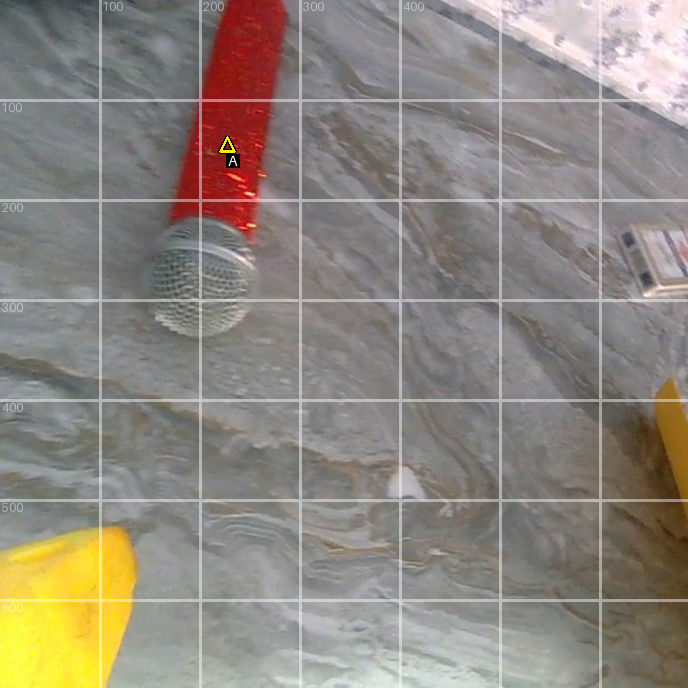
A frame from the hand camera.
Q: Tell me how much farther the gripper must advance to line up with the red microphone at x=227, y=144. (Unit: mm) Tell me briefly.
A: Roughly 222mm.
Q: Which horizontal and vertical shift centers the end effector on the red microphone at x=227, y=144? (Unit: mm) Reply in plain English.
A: 92mm to the left and 42mm up in the end effector's frame.
